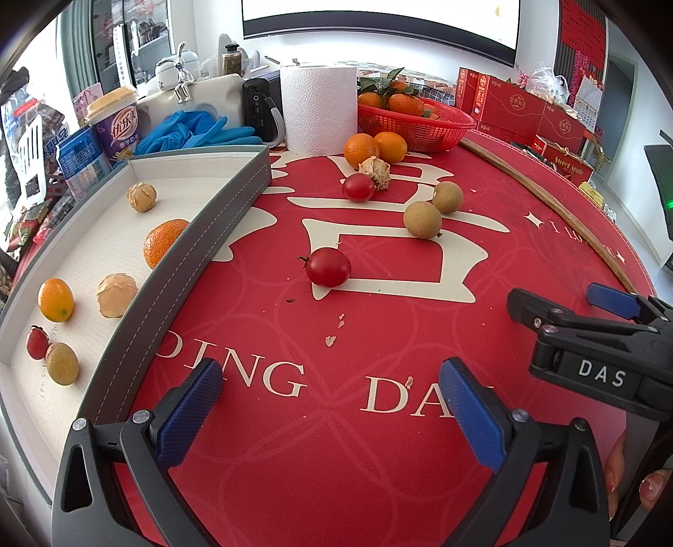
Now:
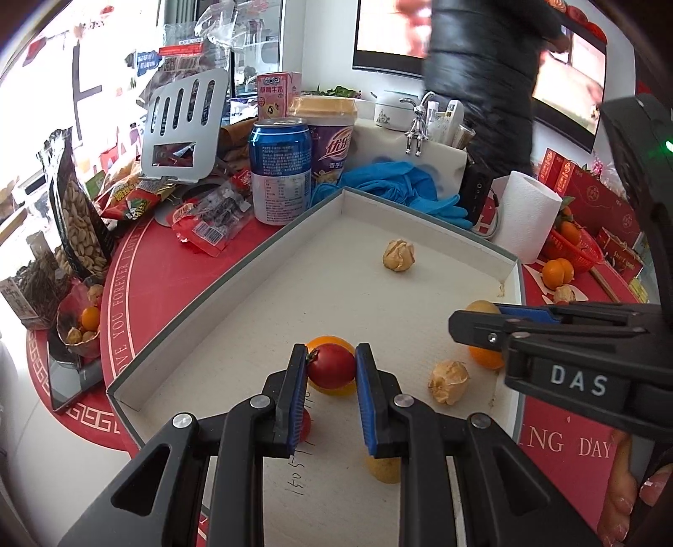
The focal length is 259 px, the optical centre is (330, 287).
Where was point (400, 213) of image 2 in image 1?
[163, 159]
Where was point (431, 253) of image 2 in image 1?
[191, 182]
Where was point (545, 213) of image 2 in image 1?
[322, 88]
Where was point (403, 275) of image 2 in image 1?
[148, 212]
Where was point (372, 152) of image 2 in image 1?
[160, 116]
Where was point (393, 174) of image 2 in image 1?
[168, 127]
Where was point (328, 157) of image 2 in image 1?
[116, 140]
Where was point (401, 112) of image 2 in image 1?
[169, 72]
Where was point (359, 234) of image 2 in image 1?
hidden
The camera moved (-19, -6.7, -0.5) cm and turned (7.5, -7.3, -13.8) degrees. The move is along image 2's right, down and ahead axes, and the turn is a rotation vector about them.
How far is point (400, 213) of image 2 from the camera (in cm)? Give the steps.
Same point in image 1: (163, 159)
Lens distortion: too large to triangulate
Depth ≈ 25.5 cm
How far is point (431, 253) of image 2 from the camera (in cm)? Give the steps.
Same point in image 1: (191, 182)
Lens distortion: too large to triangulate
Depth ≈ 25.2 cm
